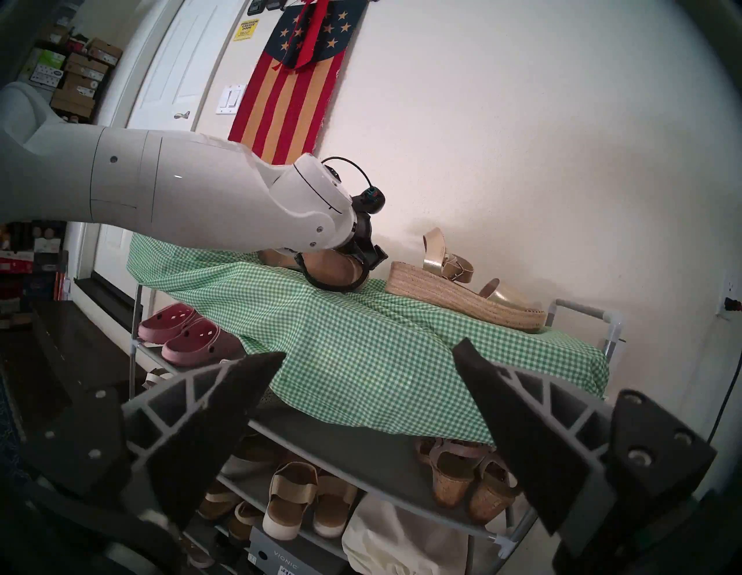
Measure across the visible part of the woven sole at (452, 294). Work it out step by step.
Physical size ≈ 24.8 cm
Edge pixels: (389, 275), (544, 322)
Size in pixels = sqrt((544 - 389)^2 + (322 - 275)^2) = 162 px
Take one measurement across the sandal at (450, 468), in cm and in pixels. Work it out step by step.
Physical size ≈ 7.4 cm
Edge pixels: (429, 457), (473, 480)
Size in pixels = sqrt((473 - 429)^2 + (480 - 457)^2) = 50 px
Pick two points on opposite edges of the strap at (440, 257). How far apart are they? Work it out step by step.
Physical size ≈ 8.9 cm
Edge pixels: (423, 239), (462, 282)
Size in pixels = sqrt((462 - 423)^2 + (282 - 239)^2) = 58 px
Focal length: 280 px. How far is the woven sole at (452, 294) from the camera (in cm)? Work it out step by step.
Depth = focal length * physical size / size in pixels = 280 * 24.8 / 162 = 42.9 cm
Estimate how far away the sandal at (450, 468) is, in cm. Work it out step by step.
Depth = focal length * physical size / size in pixels = 280 * 7.4 / 50 = 41.4 cm
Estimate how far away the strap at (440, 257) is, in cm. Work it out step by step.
Depth = focal length * physical size / size in pixels = 280 * 8.9 / 58 = 43.0 cm
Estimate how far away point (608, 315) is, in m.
0.307
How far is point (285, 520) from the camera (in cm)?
41.4
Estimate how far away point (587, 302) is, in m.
0.549
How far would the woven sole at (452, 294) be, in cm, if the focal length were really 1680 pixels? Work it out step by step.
Depth = focal length * physical size / size in pixels = 1680 * 24.8 / 162 = 257.2 cm
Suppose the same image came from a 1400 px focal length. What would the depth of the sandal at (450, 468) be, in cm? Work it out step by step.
Depth = focal length * physical size / size in pixels = 1400 * 7.4 / 50 = 207.2 cm
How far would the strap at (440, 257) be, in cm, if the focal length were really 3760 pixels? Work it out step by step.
Depth = focal length * physical size / size in pixels = 3760 * 8.9 / 58 = 577.0 cm
